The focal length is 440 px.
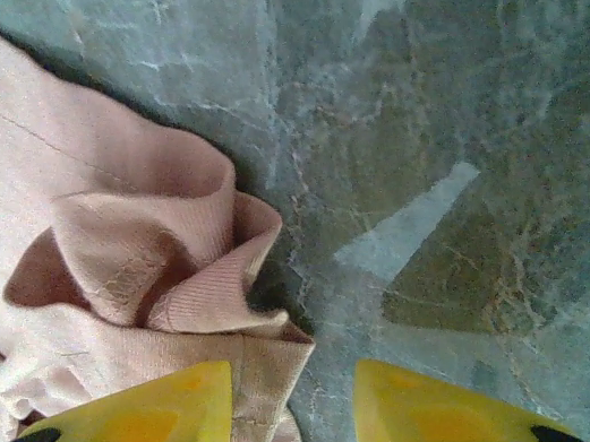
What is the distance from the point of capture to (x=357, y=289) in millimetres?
90

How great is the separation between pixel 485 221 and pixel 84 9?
74 mm

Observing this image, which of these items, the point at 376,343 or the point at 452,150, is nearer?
the point at 452,150

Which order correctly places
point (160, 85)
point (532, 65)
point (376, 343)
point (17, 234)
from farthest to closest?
point (17, 234)
point (376, 343)
point (160, 85)
point (532, 65)

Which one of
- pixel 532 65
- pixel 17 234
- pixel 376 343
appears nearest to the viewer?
pixel 532 65

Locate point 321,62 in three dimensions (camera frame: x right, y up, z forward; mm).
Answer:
(4, 22, 62)

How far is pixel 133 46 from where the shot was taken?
0.245 feet

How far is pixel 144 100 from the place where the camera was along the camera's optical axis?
81 mm

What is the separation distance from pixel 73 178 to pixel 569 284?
103 millimetres

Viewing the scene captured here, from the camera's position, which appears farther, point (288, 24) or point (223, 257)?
point (223, 257)

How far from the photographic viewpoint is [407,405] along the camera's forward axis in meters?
0.071

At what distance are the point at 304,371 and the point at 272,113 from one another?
3.03 inches

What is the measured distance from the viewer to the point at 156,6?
67 millimetres

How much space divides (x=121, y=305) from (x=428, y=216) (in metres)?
0.070

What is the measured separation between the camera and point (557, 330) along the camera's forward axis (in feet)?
0.242

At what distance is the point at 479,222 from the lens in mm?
67

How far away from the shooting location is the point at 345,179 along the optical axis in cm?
7.3

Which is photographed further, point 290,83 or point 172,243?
point 172,243

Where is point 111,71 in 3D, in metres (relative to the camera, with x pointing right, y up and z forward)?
(-0.034, 0.028, 0.081)

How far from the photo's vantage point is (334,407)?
127 mm

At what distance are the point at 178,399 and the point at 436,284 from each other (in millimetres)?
49

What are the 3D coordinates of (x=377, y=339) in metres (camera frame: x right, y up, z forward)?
(0.018, -0.026, 0.097)
